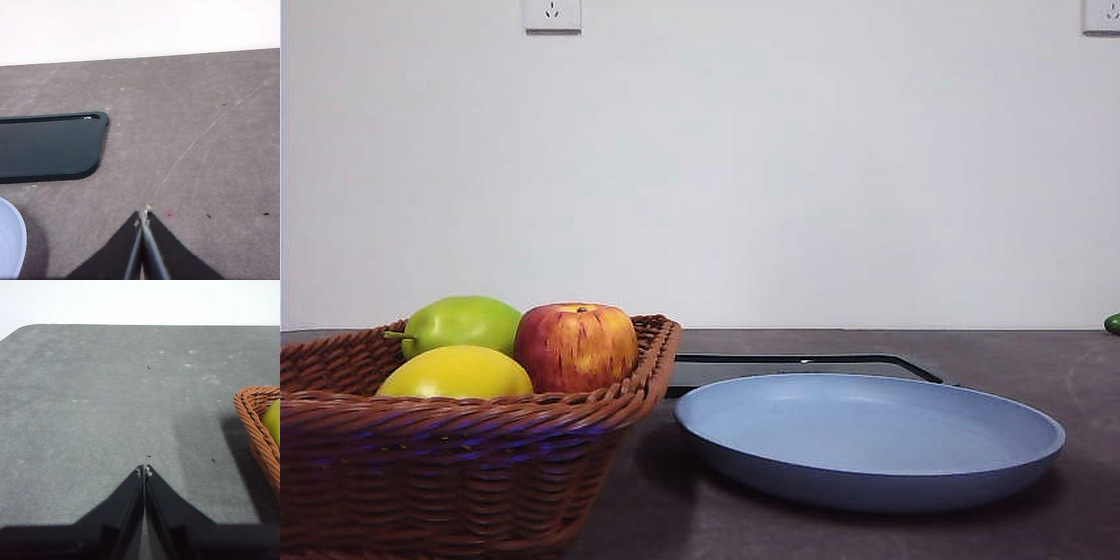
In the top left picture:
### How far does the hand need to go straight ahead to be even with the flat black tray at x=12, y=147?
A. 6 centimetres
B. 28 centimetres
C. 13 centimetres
B. 28 centimetres

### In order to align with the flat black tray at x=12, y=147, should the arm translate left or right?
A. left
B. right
A. left

